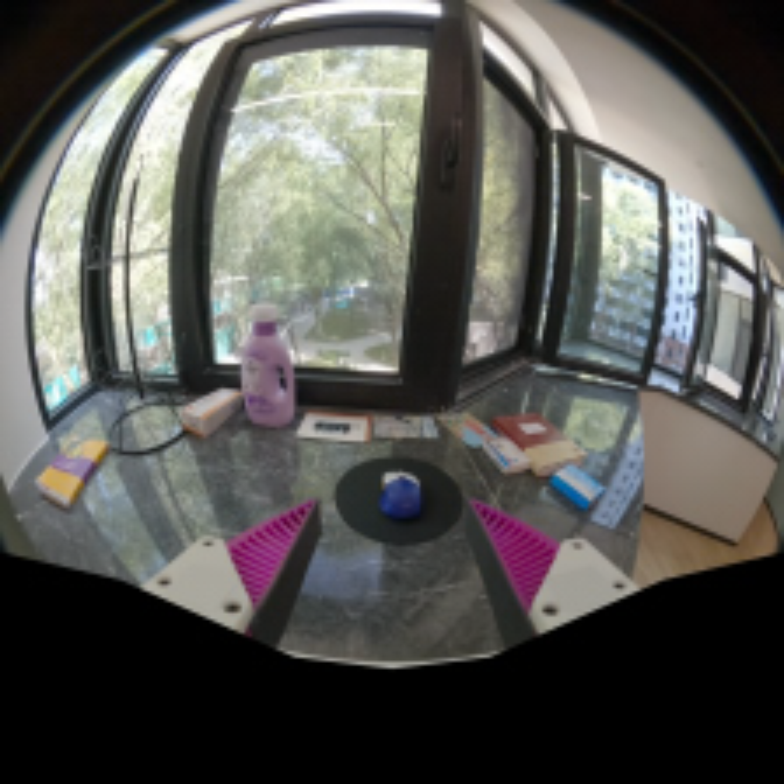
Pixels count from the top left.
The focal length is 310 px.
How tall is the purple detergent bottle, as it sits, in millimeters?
257 millimeters.
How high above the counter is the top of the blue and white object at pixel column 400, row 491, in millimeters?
52 millimeters.
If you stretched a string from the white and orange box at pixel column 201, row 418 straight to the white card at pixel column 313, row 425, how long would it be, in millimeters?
262 millimeters.
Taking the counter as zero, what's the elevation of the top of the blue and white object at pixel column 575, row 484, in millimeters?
27 millimeters.
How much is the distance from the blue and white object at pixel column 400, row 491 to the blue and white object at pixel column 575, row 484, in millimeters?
348 millimeters.
